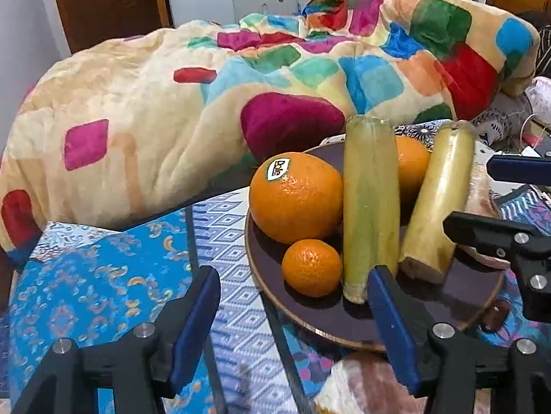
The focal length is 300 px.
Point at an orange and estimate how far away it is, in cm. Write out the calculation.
Position in the image: (311, 267)
Endpoints: (284, 254), (339, 281)
Size in pixels = √((339 − 284)² + (281 − 254)²) = 61 px
Actual size ≈ 3.5 cm
Depth = focal length × actual size ÷ size in pixels = 300 × 3.5 ÷ 61 = 17.2 cm
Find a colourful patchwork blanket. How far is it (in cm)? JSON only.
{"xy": [127, 128], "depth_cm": 40.3}
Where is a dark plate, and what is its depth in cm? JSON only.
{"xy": [458, 302], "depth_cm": 16.0}
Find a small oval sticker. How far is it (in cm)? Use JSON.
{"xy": [279, 165], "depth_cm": 18.7}
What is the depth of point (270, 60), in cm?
57.4
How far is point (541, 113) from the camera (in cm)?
65.6
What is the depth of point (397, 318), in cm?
7.8
